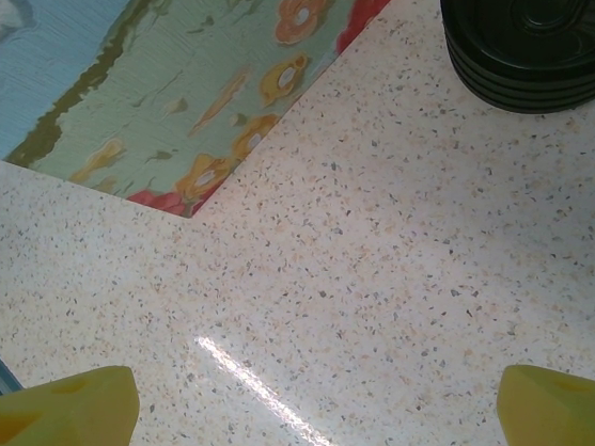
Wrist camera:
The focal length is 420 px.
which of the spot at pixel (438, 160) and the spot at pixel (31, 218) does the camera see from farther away spot at pixel (31, 218)
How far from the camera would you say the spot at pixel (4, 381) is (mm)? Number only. 321
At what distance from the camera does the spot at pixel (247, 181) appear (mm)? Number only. 267
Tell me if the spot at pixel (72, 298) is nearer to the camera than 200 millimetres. no
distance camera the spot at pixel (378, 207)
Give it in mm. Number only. 232
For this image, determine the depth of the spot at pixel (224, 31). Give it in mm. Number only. 188
